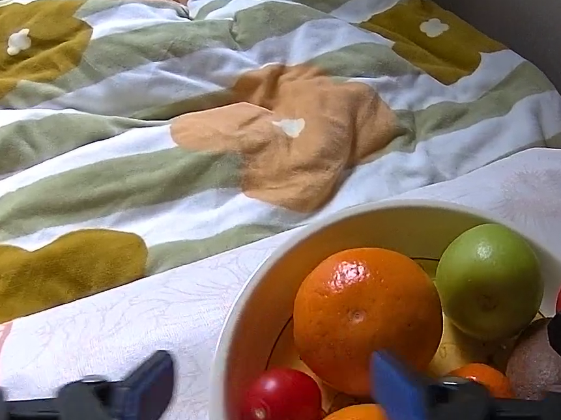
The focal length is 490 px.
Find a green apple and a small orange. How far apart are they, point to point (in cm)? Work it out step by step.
Green apple: pixel (489, 275), depth ≈ 19.4 cm
Small orange: pixel (363, 301), depth ≈ 17.9 cm
Difference across the image ≈ 6.0 cm
Depth difference = 19.4 - 17.9 = 1.5 cm
Straight-line distance = sqrt(difference across the image^2 + depth difference^2) = sqrt(6.0^2 + 1.5^2) = 6.2 cm
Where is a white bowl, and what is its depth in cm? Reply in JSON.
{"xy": [413, 228], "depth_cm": 24.0}
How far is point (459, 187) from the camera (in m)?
0.31
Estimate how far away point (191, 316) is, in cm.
24.0
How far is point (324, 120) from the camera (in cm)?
58.7
